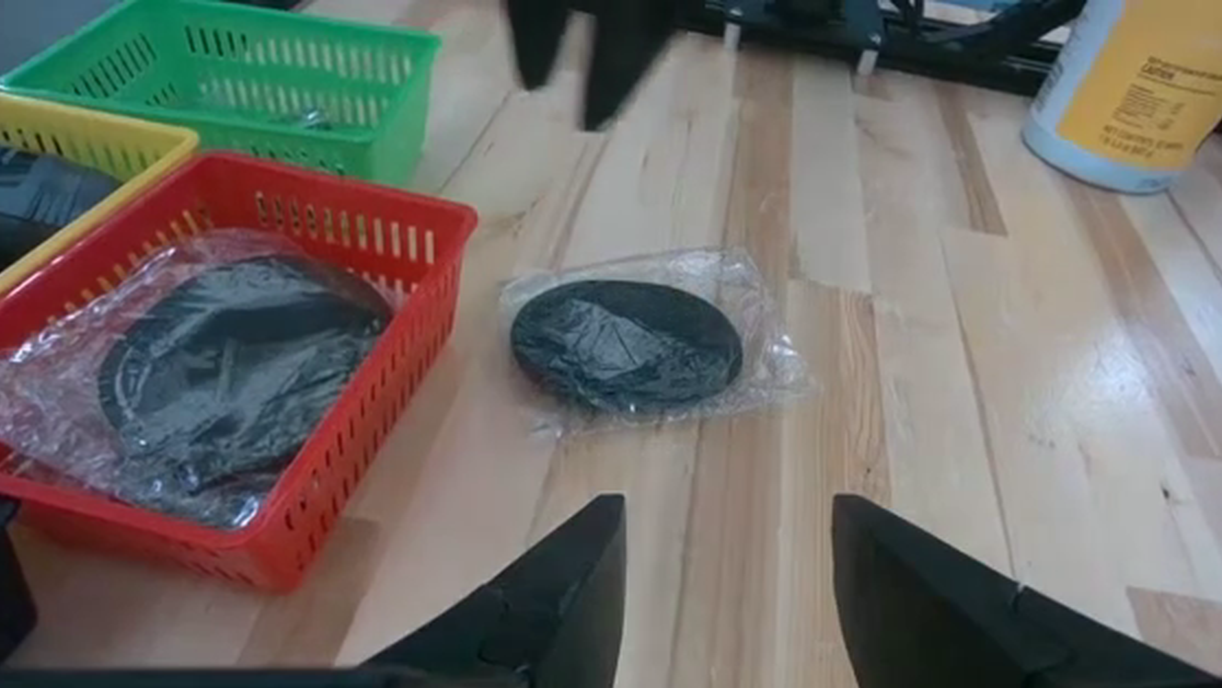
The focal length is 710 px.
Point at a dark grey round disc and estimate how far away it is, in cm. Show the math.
Pixel: (629, 347)
Edges: (513, 346), (741, 346)
Span in the image = 741 - 513 = 228 px
Real span ≈ 9.7 cm
Depth = focal length · real span / span in the image = 710 · 9.7 / 228 = 30.2 cm
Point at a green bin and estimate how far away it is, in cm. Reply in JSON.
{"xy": [298, 88], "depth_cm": 38.3}
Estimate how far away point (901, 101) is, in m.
0.523
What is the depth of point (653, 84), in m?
0.488
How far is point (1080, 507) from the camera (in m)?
0.284
